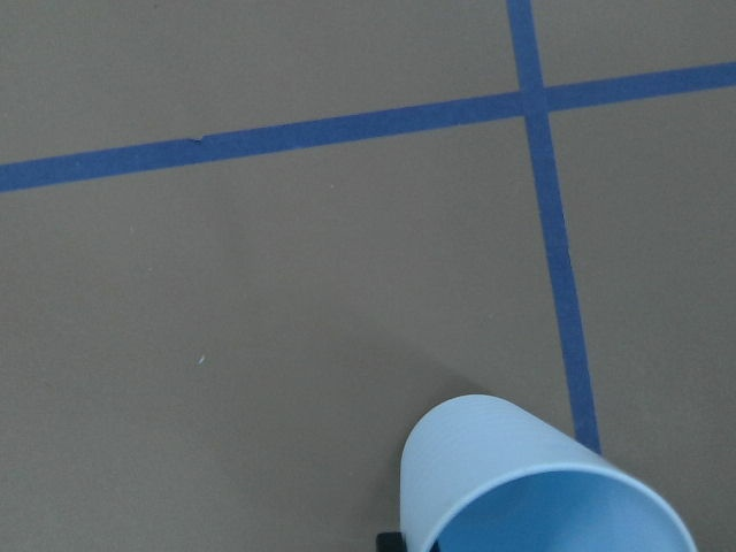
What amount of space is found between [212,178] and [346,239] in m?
0.056

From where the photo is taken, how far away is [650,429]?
0.740ft

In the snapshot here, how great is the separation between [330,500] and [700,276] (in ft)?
0.593

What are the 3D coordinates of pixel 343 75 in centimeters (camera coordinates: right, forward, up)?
(-1.0, 20.8, 7.9)

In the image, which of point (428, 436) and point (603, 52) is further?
point (603, 52)

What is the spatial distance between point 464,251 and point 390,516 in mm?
111

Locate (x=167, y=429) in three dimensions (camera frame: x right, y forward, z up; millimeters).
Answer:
(-77, 205, -58)

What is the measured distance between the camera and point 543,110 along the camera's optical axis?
0.217 meters

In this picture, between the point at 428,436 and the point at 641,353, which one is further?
the point at 641,353

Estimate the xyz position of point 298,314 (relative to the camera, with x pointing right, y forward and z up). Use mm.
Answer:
(-27, 209, -14)

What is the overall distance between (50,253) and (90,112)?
0.055m

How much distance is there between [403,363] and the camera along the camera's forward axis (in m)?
0.214

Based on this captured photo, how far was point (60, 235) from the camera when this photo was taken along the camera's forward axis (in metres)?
0.199

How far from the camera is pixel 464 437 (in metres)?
0.179

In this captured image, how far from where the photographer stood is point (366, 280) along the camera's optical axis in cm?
21.1

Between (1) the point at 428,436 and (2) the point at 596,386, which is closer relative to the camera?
(1) the point at 428,436

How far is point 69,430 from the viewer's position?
7.93 inches

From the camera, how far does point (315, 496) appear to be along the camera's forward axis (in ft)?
0.695

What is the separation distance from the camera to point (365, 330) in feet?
0.694

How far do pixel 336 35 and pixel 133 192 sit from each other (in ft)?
0.323

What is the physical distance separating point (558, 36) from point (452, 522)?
0.199 meters
